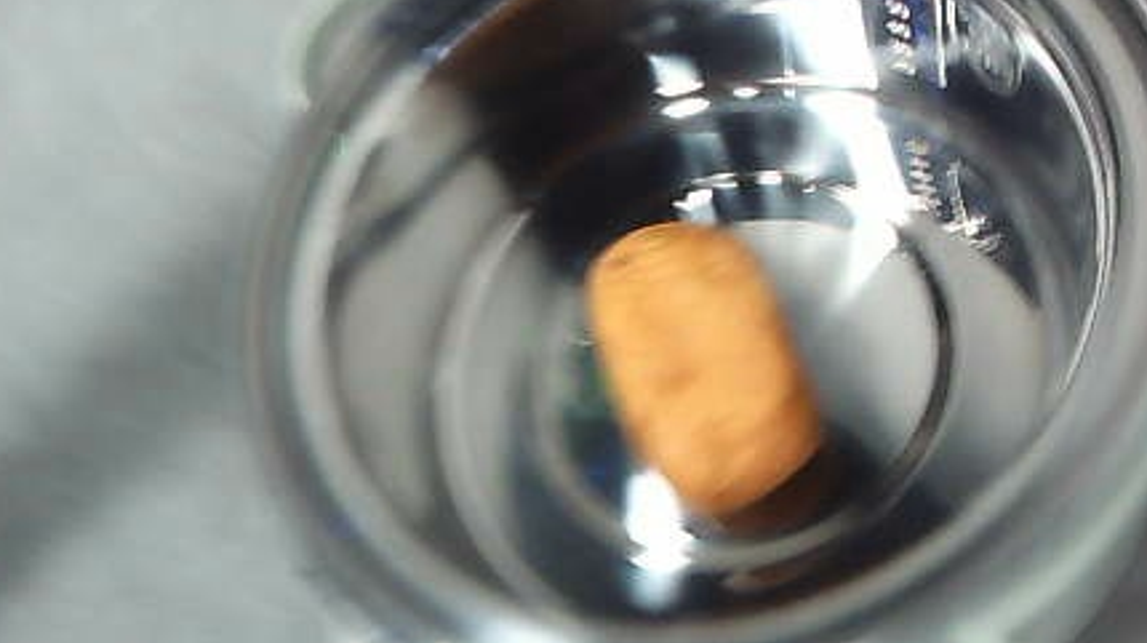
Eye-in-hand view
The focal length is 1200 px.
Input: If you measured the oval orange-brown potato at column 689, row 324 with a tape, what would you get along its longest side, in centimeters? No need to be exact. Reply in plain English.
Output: The maximum extent of the oval orange-brown potato at column 689, row 324 is roughly 8 cm.
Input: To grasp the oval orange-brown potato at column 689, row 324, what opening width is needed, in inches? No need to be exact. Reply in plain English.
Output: The true width of the oval orange-brown potato at column 689, row 324 is 2 in.
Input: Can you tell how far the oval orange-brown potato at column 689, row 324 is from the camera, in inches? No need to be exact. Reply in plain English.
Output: Seen from the camera, the oval orange-brown potato at column 689, row 324 lies at a depth of 13 in.
